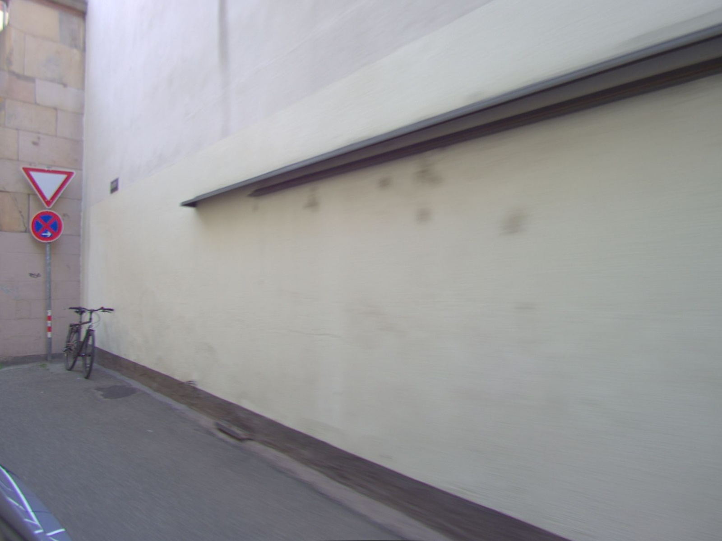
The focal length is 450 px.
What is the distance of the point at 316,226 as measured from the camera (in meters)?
3.44

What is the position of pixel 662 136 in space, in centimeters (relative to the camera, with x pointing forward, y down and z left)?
(176, -52, -121)

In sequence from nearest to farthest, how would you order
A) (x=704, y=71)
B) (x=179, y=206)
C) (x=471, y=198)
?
(x=704, y=71) → (x=471, y=198) → (x=179, y=206)

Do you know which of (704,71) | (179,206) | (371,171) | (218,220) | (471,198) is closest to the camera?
(704,71)

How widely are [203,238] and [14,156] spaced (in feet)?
20.9

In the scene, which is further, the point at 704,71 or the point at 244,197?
the point at 244,197

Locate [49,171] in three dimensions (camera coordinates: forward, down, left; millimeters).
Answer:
(8761, -1834, 5908)

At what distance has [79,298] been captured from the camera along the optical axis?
9.34 meters

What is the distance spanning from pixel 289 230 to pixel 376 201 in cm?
99

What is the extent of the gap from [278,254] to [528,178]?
2276 millimetres

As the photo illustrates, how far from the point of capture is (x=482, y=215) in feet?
7.82

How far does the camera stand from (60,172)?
8.86 metres

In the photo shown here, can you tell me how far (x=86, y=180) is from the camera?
919 cm

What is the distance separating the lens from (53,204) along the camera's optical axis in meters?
8.82

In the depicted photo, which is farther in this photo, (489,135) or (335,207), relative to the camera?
(335,207)

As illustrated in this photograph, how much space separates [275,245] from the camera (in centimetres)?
386

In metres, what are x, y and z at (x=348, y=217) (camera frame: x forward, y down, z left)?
(3.21, -0.37, 0.09)

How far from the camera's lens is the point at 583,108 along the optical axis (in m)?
1.99

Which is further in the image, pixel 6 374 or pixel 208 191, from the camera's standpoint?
pixel 6 374

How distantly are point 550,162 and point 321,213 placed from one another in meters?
1.78

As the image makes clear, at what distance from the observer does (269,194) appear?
3.95m

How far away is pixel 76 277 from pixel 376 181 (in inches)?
341

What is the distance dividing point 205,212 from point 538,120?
3.77 m
